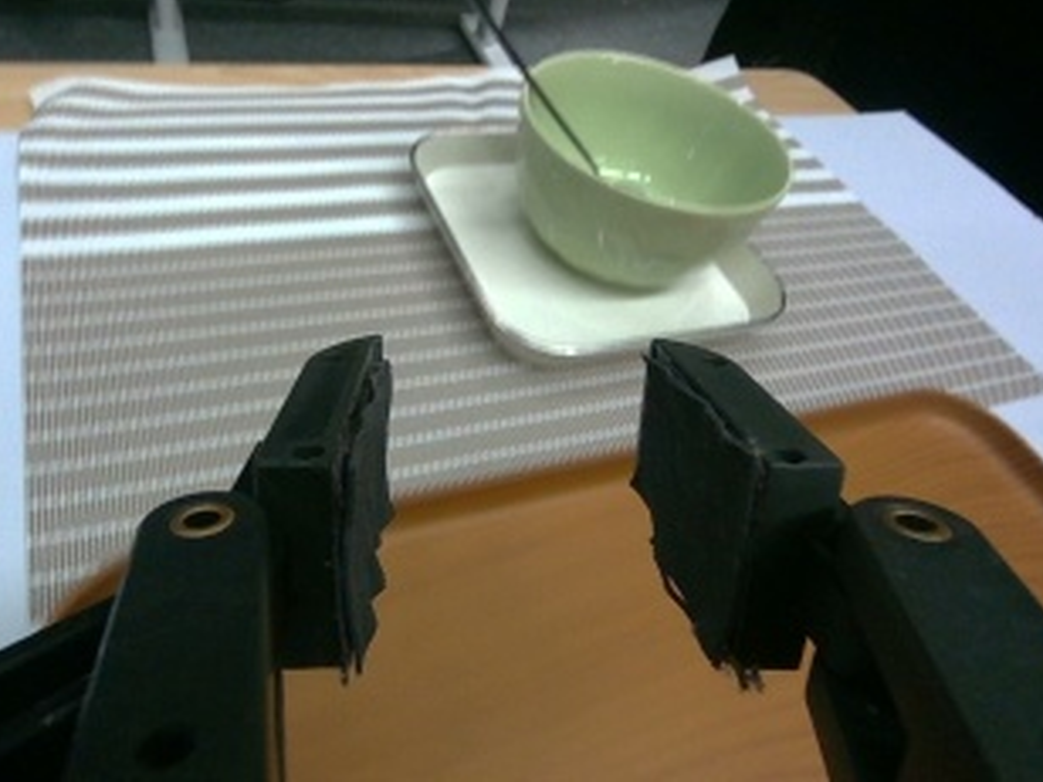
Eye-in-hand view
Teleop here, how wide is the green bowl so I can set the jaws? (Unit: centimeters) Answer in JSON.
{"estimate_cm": 10.1}
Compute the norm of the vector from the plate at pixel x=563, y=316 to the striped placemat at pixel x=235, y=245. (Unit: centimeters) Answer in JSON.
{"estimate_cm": 14.5}
